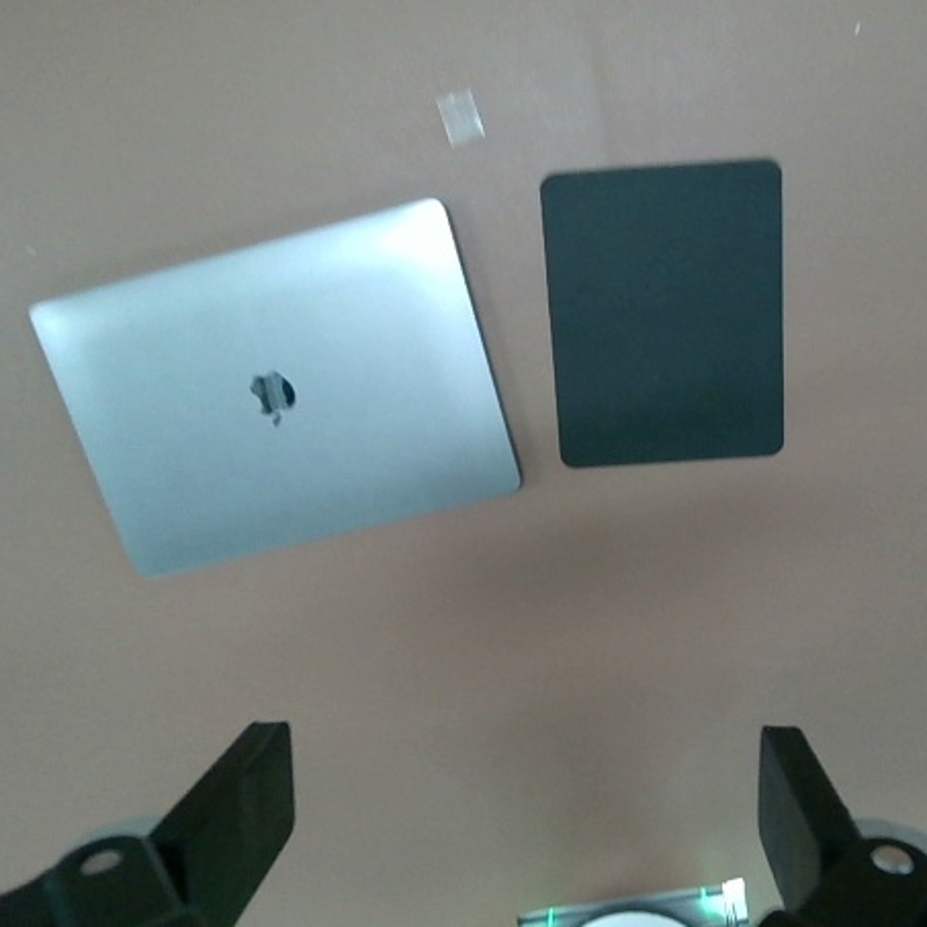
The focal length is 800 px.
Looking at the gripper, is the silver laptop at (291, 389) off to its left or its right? left
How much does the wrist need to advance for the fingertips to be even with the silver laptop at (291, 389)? Around 15.8 inches forward.
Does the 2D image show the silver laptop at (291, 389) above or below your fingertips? The silver laptop at (291, 389) appears above the fingertips in the 2D image.
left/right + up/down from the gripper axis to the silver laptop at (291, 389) Go 7.6 inches left and 2.6 inches up.
